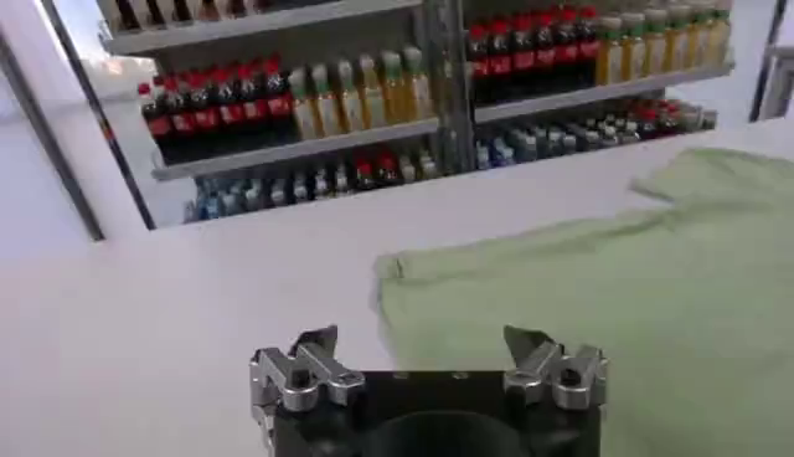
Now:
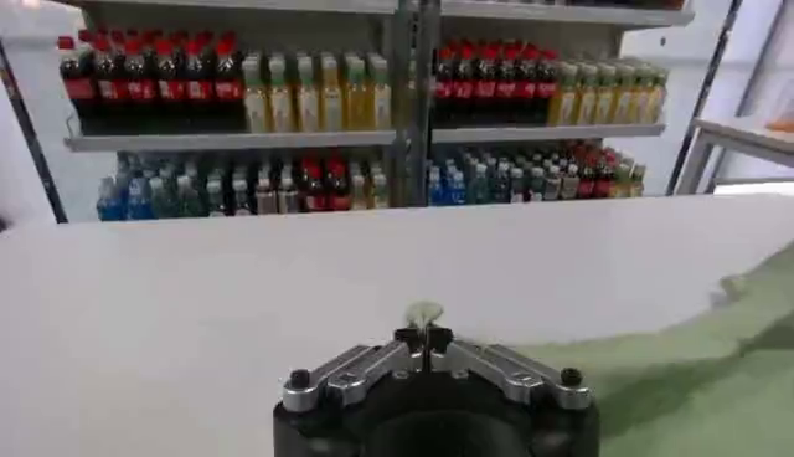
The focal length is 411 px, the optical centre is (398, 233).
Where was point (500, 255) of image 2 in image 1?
[539, 206]
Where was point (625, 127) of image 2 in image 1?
[687, 71]
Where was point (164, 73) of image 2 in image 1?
[224, 100]
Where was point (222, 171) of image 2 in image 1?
[284, 181]
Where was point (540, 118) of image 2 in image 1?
[585, 79]
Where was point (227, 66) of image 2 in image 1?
[276, 83]
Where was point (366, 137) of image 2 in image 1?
[411, 128]
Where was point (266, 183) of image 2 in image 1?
[323, 186]
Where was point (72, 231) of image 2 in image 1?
[164, 235]
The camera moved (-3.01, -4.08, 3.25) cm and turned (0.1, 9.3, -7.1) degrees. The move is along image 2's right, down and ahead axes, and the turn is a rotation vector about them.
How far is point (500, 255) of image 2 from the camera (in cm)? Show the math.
Same point in image 1: (539, 206)
Lens distortion: small
Corrected for the turn = (539, 206) rotated by (-0.1, -9.3, 7.1) degrees = (470, 221)
Disparity in y = 221 - 255 = -34 px
Pixels from centre = 221 - 233 = -12 px
Depth = (focal length × move down - pixels from centre × move ahead) / disparity = (411 × (-4.08) - (-12) × 3.25) / (-34) = (-1676.88 - (-39)) / (-34) = -1637.88 / (-34) = 48.2 cm
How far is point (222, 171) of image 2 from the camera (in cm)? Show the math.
Same point in image 1: (284, 181)
Lens distortion: small
Corrected for the turn = (284, 181) rotated by (-0.1, -9.3, 7.1) degrees = (216, 160)
Disparity in y = 160 - 171 = -11 px
Pixels from centre = 160 - 233 = -73 px
Depth = (focal length × move down - pixels from centre × move ahead) / disparity = (411 × (-4.08) - (-73) × 3.25) / (-11) = (-1676.88 - (-237.25)) / (-11) = -1439.63 / (-11) = 130.9 cm
